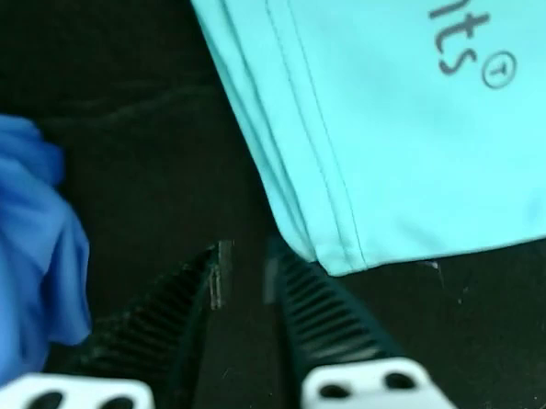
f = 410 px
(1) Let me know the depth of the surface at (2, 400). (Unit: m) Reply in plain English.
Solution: Close to 0.069 meters.
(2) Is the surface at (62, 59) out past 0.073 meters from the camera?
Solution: Yes
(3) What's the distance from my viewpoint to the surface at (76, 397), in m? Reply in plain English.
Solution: The surface at (76, 397) sits about 0.070 meters away.
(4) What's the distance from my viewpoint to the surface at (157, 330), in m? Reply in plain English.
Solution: Roughly 0.093 meters.
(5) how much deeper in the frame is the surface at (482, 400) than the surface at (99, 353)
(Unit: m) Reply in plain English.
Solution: Depth difference is 0.132 meters.
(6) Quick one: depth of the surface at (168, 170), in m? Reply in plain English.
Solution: Estimated at 0.171 meters.
